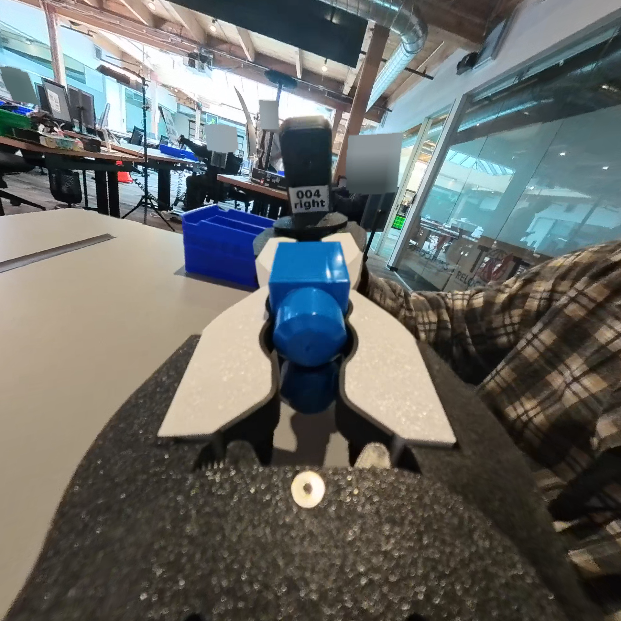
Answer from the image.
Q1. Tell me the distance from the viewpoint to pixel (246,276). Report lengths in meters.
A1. The depth is 0.495 meters.

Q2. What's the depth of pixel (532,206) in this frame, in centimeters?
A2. Roughly 215.8 centimeters.

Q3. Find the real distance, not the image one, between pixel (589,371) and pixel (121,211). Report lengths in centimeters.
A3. About 422.7 centimeters.

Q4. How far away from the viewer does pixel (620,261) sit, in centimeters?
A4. The camera is 28.2 centimeters from pixel (620,261).

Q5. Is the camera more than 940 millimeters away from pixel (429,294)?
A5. no

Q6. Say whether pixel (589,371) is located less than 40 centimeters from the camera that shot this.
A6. yes

